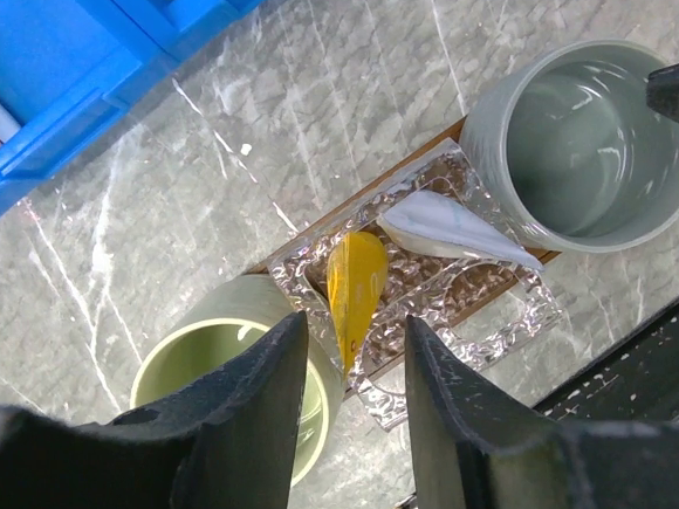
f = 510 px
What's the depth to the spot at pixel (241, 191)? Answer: 33.4 cm
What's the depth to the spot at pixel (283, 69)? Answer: 32.4 cm
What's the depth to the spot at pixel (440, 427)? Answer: 7.3 cm
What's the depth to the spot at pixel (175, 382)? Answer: 26.9 cm
